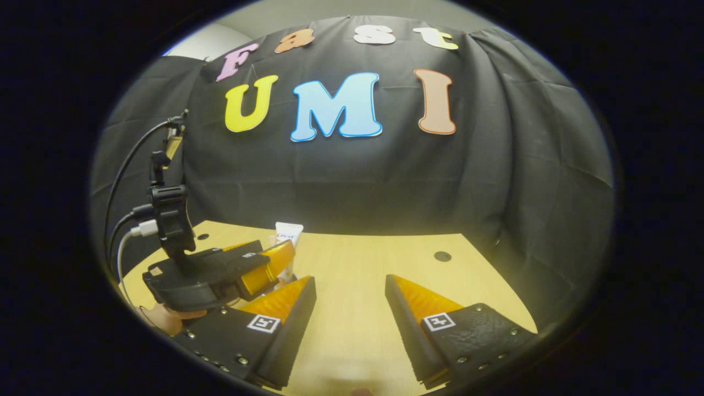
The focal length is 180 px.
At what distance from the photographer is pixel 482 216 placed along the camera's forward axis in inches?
22.63

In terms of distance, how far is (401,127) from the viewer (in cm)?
52.6

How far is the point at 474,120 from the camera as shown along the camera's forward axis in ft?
1.559

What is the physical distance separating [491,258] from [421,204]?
0.473 m

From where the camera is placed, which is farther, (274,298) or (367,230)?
(367,230)

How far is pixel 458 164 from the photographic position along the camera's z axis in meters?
0.537

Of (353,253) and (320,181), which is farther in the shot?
(320,181)

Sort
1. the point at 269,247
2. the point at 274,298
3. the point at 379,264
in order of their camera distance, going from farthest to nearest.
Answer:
the point at 269,247 → the point at 379,264 → the point at 274,298

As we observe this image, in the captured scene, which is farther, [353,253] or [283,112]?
[283,112]

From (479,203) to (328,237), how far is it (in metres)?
0.590

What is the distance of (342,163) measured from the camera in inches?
23.54

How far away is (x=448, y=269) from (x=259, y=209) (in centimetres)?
74.1

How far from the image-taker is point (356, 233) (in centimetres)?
66.5

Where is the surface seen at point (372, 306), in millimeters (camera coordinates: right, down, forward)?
(38, 230, 290)

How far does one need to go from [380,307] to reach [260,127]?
0.797 meters

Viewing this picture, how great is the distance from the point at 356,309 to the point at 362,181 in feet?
1.488

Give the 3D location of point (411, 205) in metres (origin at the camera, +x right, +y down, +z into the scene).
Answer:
(0.208, 0.014, 0.606)

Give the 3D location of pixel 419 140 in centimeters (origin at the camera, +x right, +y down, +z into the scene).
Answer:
(22.4, -23.6, 53.1)

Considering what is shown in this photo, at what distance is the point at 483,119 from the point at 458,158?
9.09 inches

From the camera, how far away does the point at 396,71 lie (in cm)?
46.9

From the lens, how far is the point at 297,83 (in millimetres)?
537

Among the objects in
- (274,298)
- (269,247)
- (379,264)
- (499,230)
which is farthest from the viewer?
(499,230)

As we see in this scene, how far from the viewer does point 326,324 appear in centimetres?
23.9
